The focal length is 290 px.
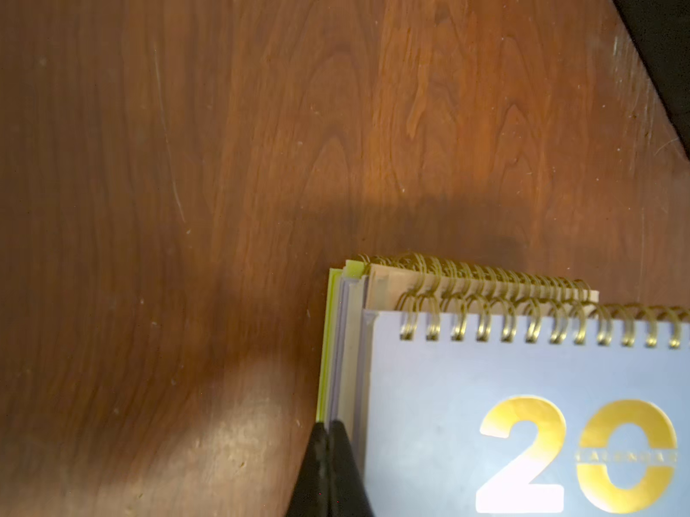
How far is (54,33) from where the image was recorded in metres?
0.086

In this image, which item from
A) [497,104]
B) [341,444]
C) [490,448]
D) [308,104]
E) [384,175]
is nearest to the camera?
[341,444]

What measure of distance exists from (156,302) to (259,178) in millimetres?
58

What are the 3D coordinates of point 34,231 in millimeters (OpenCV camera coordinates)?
(-96, -8, 85)

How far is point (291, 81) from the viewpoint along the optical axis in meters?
0.123

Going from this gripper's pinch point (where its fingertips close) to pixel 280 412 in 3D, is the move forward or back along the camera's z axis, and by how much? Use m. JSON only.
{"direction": "forward", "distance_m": 0.030}

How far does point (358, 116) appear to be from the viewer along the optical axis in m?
0.140

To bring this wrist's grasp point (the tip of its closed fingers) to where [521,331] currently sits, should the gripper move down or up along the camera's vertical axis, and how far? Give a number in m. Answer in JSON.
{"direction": "up", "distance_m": 0.027}

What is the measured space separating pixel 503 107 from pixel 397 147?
0.308ft

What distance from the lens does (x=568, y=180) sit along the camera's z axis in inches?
9.26

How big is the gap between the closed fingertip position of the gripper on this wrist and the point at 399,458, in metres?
0.023

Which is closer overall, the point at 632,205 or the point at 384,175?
the point at 384,175

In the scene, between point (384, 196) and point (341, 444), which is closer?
point (341, 444)

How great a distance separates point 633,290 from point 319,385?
1.139ft

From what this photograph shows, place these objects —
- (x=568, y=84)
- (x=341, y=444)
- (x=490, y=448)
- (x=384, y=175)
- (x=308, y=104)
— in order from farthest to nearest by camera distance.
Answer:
(x=568, y=84) > (x=384, y=175) > (x=308, y=104) > (x=490, y=448) > (x=341, y=444)

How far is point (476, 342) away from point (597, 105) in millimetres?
270

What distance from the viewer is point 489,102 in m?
0.187

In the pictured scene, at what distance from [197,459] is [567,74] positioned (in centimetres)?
32.7

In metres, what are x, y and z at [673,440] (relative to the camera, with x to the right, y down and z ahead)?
(0.125, 0.065, 0.116)

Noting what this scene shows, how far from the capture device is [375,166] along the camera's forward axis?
0.145m

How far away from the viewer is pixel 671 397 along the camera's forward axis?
114mm

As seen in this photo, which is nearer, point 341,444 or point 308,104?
point 341,444

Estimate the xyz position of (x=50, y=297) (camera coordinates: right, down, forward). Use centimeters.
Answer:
(-9.3, 1.1, 8.7)

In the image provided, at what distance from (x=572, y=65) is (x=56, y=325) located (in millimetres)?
343

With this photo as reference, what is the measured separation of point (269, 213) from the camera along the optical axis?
12.0 cm

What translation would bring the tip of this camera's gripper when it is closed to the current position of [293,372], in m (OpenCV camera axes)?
(-0.019, -0.004, 0.033)

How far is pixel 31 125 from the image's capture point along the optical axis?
0.275 ft
